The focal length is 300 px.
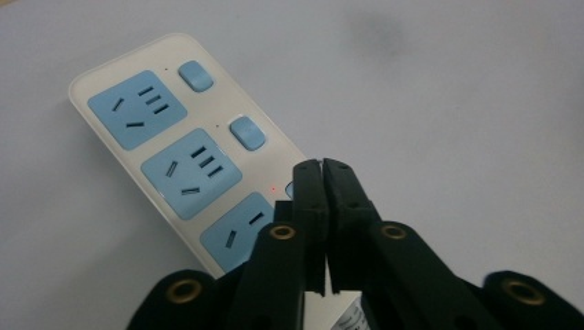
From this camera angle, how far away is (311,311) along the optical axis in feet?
0.421

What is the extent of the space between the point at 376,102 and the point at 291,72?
6.5 centimetres

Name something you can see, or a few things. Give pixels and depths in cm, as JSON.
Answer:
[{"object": "power strip", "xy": [186, 171], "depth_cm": 13.8}]

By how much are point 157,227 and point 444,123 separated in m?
0.205

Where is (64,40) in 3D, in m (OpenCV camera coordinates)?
(-0.138, -0.076, 0.180)

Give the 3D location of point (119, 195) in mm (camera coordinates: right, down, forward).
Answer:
(-91, 16, 156)

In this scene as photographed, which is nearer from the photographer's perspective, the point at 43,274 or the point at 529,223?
the point at 43,274

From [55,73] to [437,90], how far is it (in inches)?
10.14

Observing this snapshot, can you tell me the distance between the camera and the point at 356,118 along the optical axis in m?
0.206

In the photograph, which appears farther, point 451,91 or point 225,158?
point 451,91

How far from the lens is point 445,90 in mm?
235

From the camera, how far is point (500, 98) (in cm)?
24.5

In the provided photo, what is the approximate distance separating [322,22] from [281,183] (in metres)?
0.150

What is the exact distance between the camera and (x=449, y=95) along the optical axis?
234 mm

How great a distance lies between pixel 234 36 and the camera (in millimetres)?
208

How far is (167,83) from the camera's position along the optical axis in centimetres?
15.2

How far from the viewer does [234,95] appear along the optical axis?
15.8 centimetres
